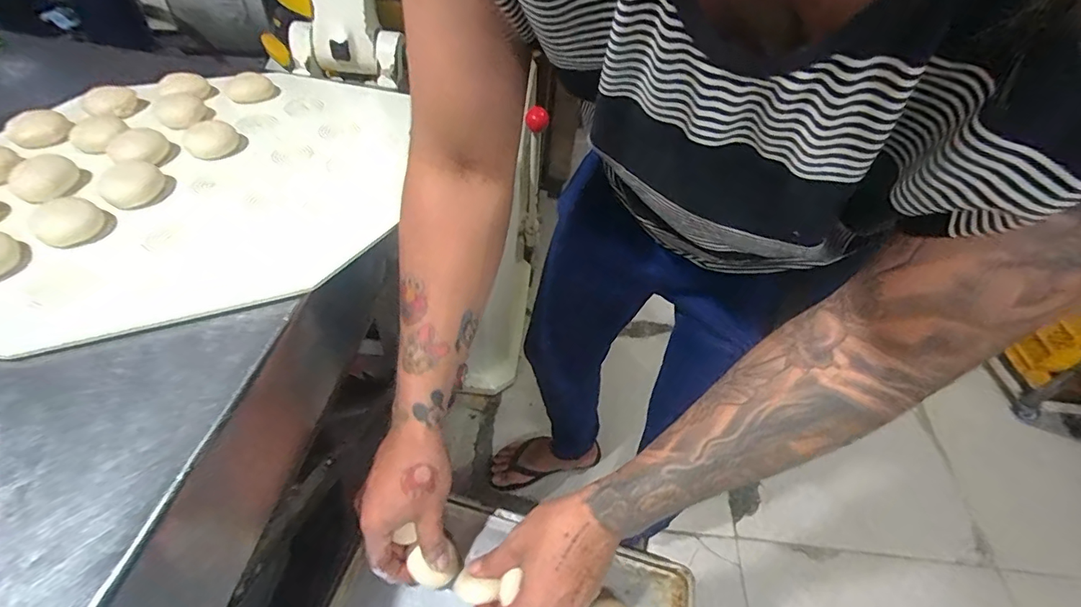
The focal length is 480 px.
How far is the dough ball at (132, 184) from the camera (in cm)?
44.4
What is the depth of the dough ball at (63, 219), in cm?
40.6
